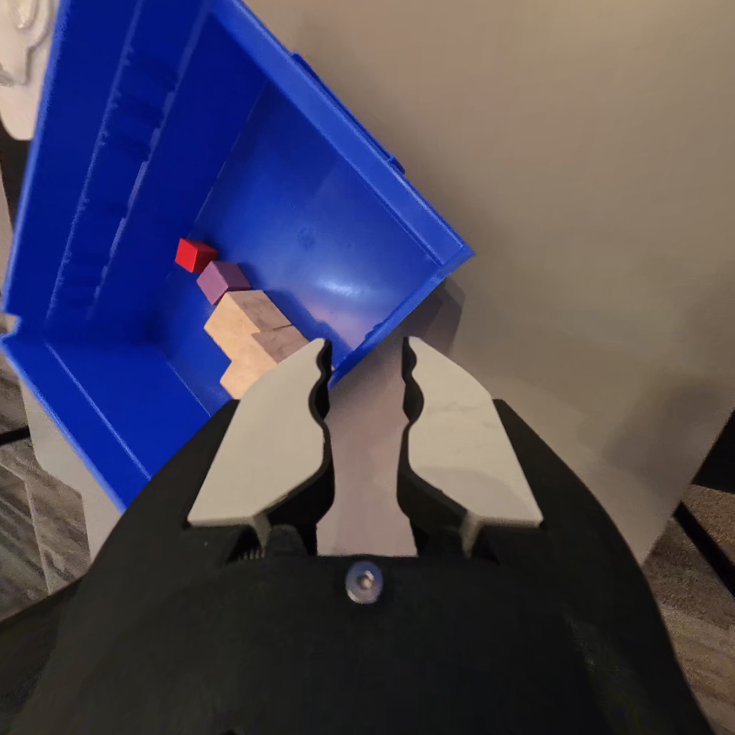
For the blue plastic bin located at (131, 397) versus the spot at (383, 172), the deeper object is the blue plastic bin located at (131, 397).
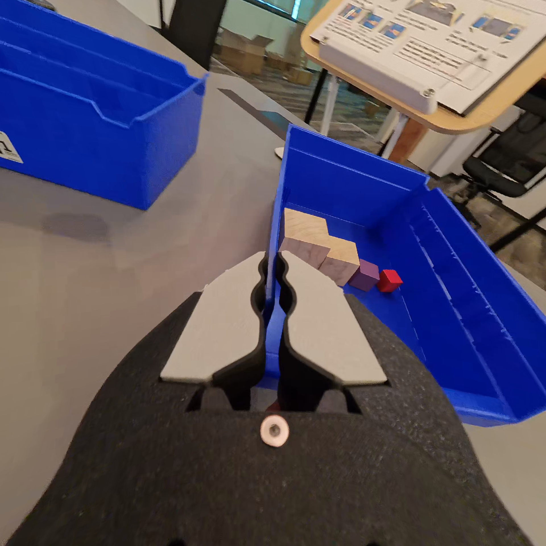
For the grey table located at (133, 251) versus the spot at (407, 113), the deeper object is the spot at (407, 113).
